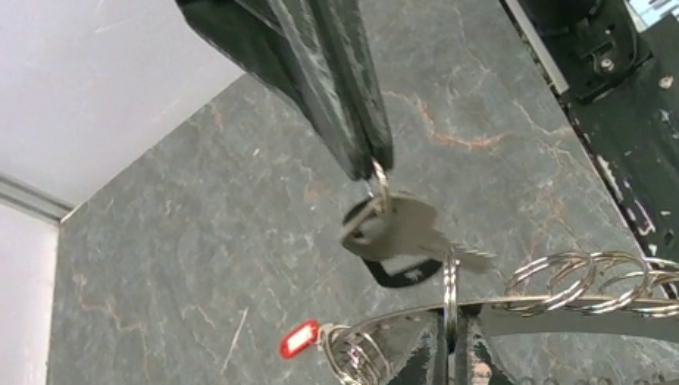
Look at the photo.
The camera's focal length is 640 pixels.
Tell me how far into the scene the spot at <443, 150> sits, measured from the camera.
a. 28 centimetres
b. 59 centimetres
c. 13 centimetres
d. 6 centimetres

b

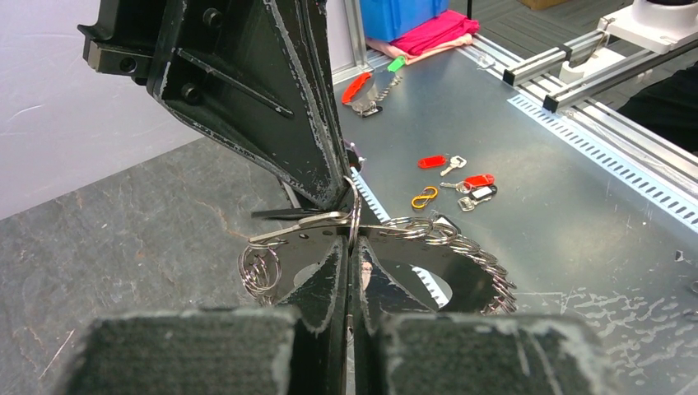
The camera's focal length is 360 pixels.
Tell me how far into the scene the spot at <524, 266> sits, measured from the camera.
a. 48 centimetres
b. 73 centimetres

a

